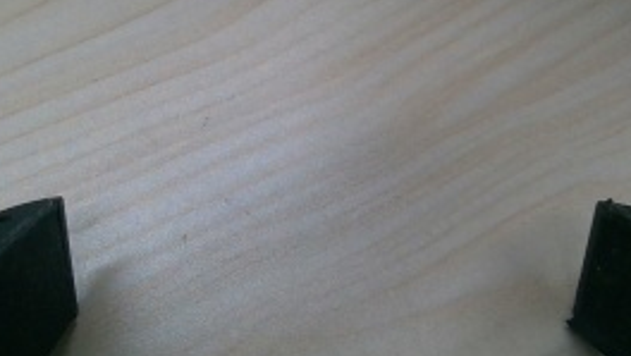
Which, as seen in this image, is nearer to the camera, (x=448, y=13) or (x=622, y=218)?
(x=622, y=218)

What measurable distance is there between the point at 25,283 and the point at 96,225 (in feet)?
0.107

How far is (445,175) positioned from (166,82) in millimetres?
66

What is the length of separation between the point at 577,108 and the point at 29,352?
11.9 cm

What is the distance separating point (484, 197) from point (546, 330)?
0.028 meters

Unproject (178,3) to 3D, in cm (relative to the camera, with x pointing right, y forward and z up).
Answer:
(-3.5, 13.0, 4.4)

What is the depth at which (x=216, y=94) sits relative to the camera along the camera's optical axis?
4.65 inches

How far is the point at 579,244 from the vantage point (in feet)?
0.349

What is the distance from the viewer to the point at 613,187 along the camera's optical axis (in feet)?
0.369

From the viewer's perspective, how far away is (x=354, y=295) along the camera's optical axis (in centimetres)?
9.9

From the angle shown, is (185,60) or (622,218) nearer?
(622,218)

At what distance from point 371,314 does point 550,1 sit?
0.307ft

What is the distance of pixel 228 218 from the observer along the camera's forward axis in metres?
0.104

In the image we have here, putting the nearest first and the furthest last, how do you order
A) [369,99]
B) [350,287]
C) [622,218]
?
[622,218] → [350,287] → [369,99]

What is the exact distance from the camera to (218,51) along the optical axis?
4.87 inches

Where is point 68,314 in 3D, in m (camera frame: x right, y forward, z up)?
(-0.044, 0.089, -0.025)

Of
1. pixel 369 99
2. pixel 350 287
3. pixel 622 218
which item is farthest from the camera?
pixel 369 99

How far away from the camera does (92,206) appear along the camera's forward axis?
10.4 centimetres

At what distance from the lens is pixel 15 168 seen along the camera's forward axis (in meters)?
0.107

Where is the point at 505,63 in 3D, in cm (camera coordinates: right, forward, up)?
(4.4, 12.6, 2.7)

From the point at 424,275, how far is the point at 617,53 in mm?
75

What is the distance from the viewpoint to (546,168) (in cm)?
11.4

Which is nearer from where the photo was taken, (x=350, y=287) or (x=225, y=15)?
(x=350, y=287)
